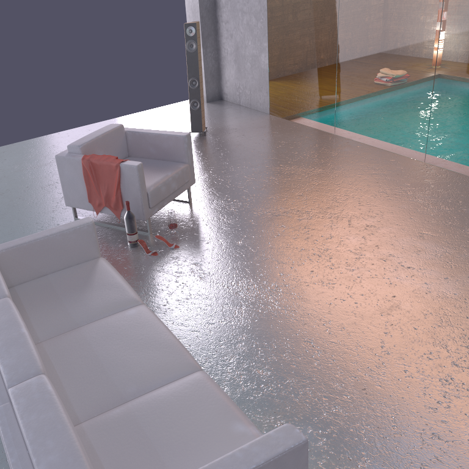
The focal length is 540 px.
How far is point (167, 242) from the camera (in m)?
4.818
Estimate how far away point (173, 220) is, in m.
4.984
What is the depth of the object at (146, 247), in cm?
479.8
